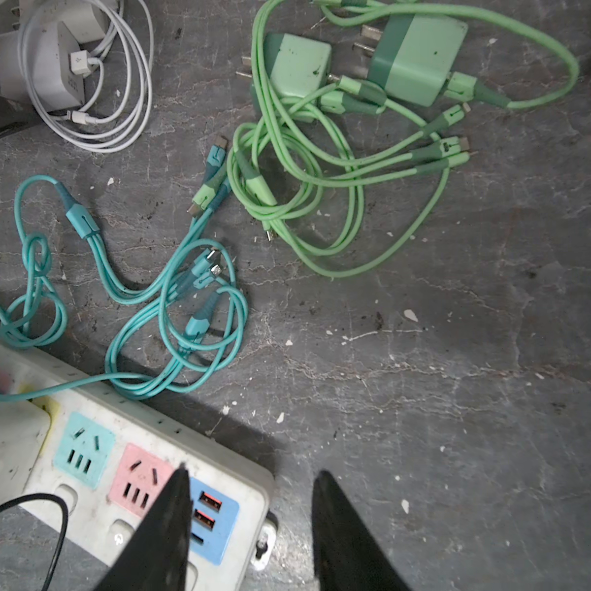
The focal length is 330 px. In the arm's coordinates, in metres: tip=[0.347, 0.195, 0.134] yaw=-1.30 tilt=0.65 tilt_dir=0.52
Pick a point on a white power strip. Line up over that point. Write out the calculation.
White power strip: pixel (110, 483)
Spot straight below the gripper: (284, 410)
Error right in the picture: about -0.103 m
Error up in the picture: about -0.037 m
Picture right, in the arm's axes = (cos(yaw), sin(yaw)) = (cos(-1.30), sin(-1.30)) = (0.267, -0.964)
Picture up, in the arm's axes = (-sin(yaw), cos(yaw)) = (0.964, 0.267)
Move = error right * picture right + error up * picture up = -0.103 * (0.267, -0.964) + (-0.037) * (0.964, 0.267) = (-0.063, 0.089) m
Goal = tip + move = (0.347, 0.195) + (-0.063, 0.089) = (0.284, 0.284) m
Length of the move = sqrt((-0.063)^2 + 0.089^2) = 0.109 m
Lined up before the move (within 0.02 m)? 0.109 >= 0.02, so no
